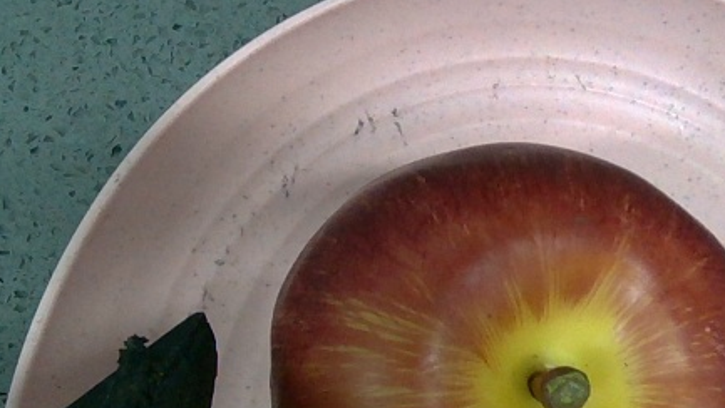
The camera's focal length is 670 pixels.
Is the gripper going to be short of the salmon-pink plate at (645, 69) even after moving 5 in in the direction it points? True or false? false
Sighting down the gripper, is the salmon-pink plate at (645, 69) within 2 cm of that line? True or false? false
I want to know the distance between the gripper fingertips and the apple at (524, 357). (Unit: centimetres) The fingertips are 1.9 cm from the apple at (524, 357).
